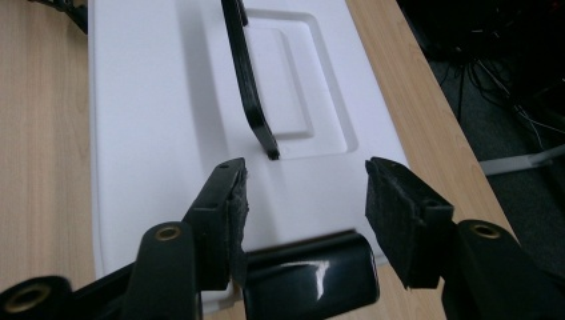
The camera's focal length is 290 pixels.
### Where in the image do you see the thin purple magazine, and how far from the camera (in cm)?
Not visible.

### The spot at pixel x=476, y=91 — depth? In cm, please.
149.5 centimeters.

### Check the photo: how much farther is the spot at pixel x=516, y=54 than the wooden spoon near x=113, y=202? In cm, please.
No wooden spoon in this image.

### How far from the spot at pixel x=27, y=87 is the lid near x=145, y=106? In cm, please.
21.4 centimeters.

